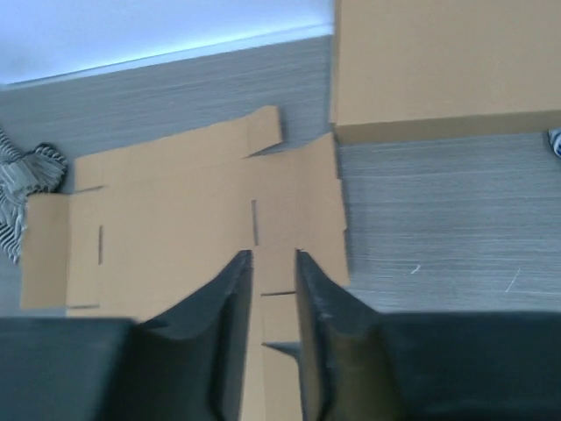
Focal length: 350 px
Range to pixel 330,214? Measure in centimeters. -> ~41.6 cm.
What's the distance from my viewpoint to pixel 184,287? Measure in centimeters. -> ~46.3 cm.
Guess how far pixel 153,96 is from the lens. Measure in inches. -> ~21.1 in.
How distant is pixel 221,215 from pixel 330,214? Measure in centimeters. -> ~14.7 cm.
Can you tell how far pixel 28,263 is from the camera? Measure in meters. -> ~0.508 m.
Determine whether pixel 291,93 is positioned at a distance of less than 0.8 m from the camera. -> Yes.
